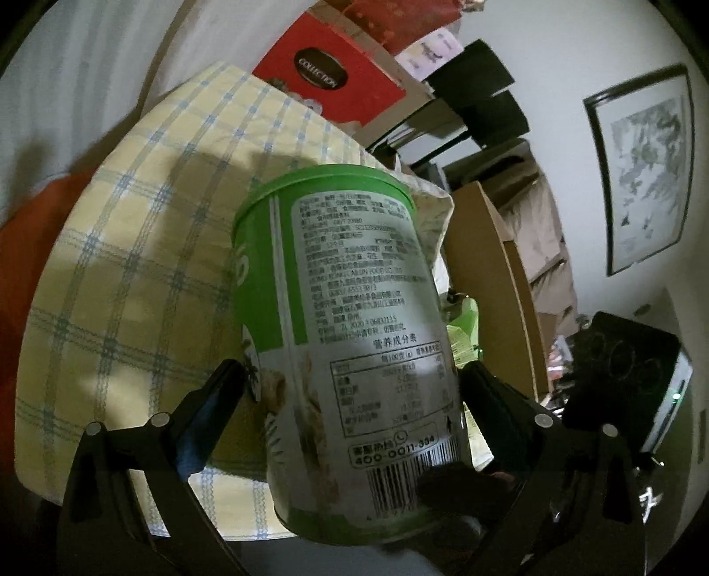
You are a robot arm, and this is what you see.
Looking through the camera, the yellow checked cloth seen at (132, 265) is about 4.1 inches away.
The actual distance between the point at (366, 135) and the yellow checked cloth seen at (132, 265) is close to 26.1 inches.
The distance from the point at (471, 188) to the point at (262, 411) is 17.0 inches.
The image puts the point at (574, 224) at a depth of 48.2 inches.
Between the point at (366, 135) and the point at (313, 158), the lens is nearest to the point at (313, 158).
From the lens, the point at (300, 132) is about 9.3 inches away.
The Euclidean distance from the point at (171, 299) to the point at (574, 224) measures 73.5 inches.
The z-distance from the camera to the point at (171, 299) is 4.5 inches.
